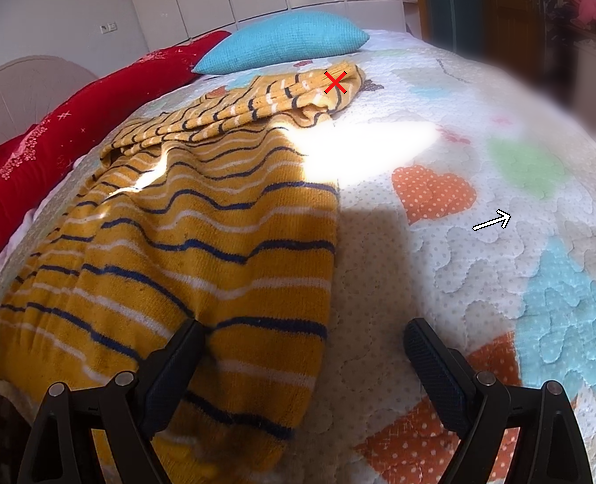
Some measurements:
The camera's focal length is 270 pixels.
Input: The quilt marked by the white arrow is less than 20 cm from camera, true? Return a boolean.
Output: true
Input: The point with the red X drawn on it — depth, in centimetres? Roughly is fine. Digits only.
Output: 26
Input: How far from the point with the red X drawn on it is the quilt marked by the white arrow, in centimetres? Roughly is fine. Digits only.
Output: 23
